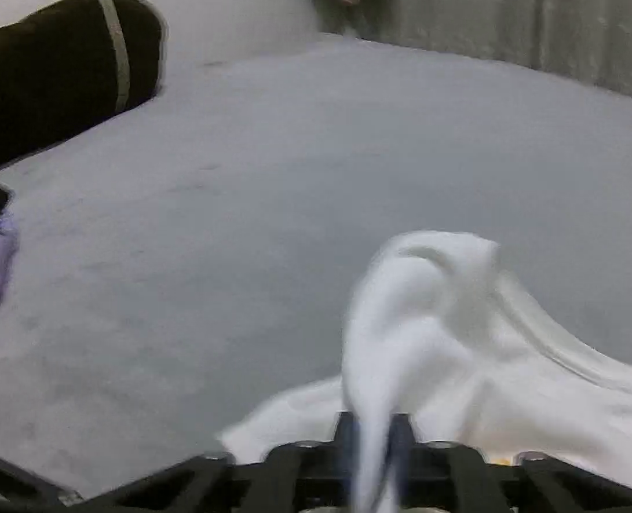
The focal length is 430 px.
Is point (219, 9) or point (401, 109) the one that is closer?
point (401, 109)

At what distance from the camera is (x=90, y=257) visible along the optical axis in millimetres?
390

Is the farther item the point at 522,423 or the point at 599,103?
the point at 599,103

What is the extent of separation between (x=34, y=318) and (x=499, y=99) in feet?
2.898

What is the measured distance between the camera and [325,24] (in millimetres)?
2543

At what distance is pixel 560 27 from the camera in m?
1.736

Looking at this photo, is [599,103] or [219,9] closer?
[599,103]

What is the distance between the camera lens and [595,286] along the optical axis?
0.283 m

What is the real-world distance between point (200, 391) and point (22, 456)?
0.417ft

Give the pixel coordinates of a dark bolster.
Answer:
(24,72)

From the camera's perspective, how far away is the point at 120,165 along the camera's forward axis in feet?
2.046

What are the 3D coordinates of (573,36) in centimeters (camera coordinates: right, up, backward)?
(123.1, 118.6, -171.2)

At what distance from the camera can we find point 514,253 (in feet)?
1.079

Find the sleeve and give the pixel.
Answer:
(429, 281)

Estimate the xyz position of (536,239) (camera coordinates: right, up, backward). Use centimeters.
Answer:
(19.2, 2.0, -34.6)

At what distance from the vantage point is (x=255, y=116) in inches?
29.71

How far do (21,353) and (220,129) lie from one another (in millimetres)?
514

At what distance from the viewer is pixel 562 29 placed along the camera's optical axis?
173.2 cm

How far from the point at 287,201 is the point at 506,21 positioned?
2179 mm
